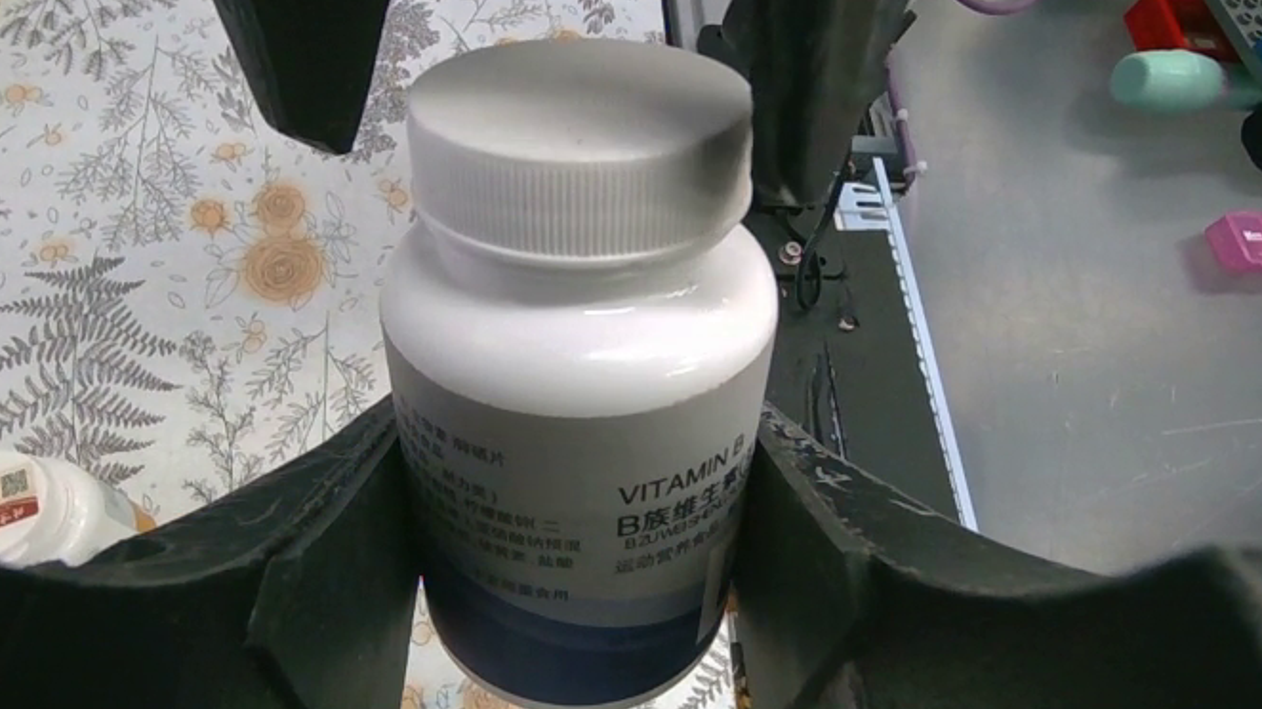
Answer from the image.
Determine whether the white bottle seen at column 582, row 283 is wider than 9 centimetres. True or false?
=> false
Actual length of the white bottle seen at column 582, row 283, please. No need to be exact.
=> approximately 9 centimetres
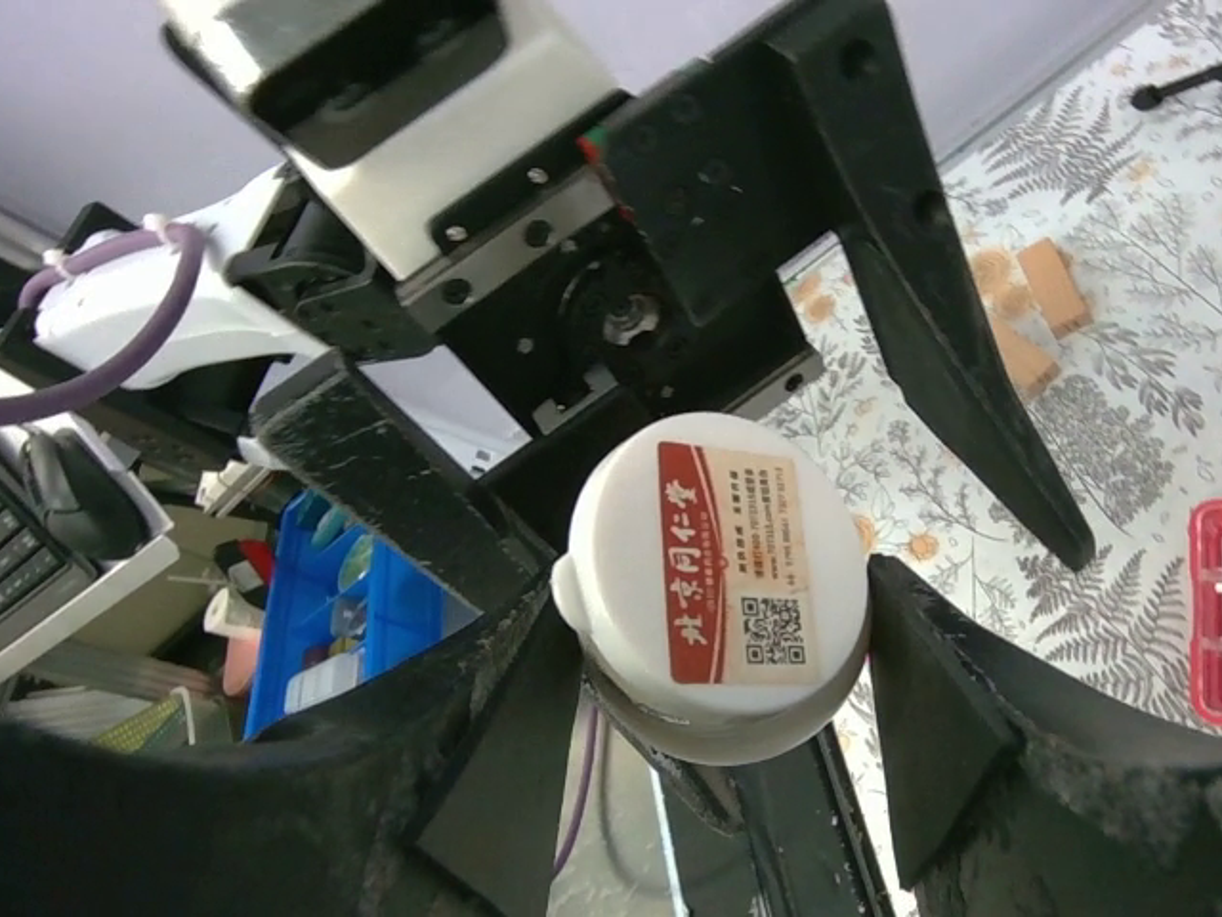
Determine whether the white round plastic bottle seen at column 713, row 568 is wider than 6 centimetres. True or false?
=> false
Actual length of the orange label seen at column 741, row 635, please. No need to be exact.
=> approximately 3 centimetres
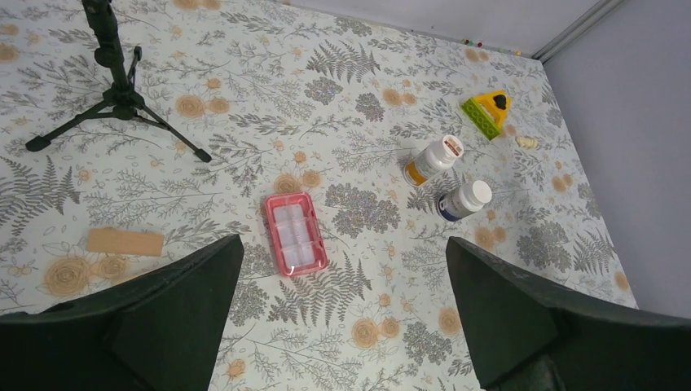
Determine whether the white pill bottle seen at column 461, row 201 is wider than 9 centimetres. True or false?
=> false
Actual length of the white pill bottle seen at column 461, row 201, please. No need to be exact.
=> approximately 9 centimetres
